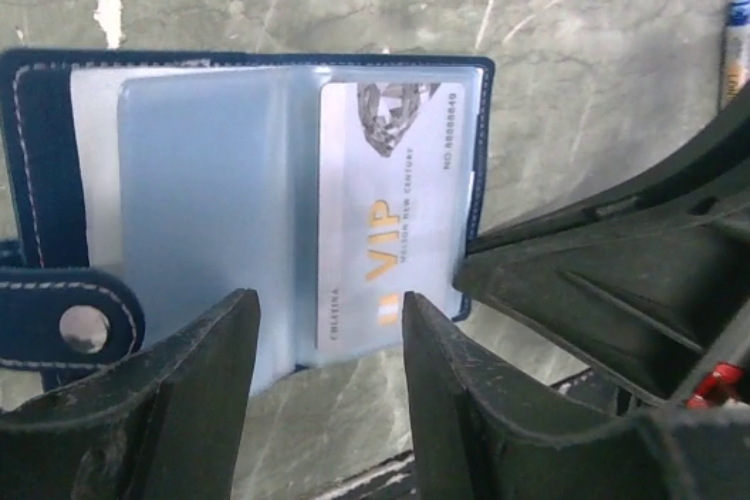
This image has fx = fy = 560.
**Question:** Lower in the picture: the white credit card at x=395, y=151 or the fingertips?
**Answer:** The fingertips are lower in the picture.

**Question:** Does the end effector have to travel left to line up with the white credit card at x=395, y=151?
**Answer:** No

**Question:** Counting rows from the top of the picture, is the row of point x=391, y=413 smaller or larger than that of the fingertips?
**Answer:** The row number is larger for point x=391, y=413.

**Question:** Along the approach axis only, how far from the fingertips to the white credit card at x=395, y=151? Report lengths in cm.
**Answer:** Around 4.9 centimeters forward.

